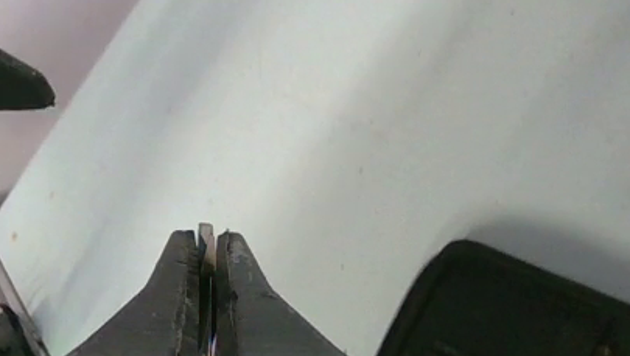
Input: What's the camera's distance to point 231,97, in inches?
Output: 22.2
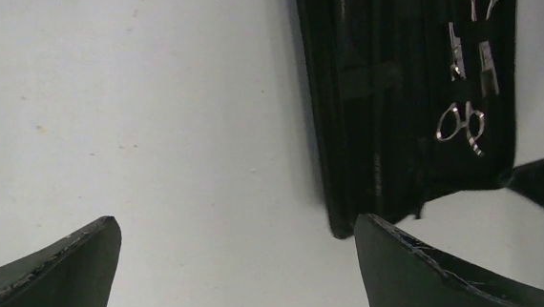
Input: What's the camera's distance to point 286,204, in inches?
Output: 11.7
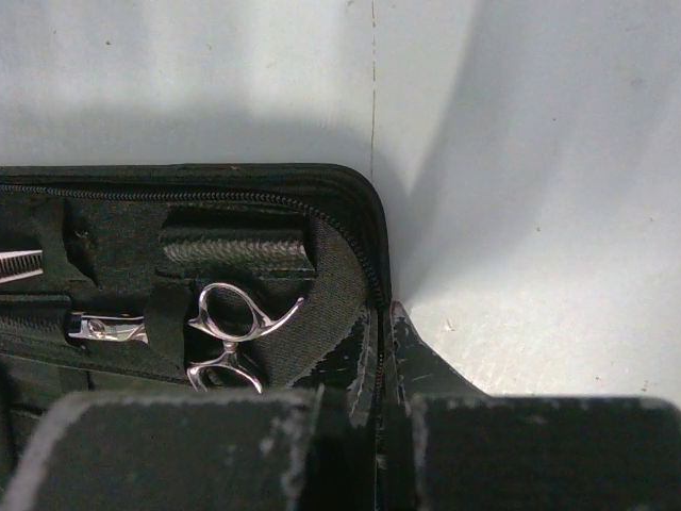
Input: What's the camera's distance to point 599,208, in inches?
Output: 4.6
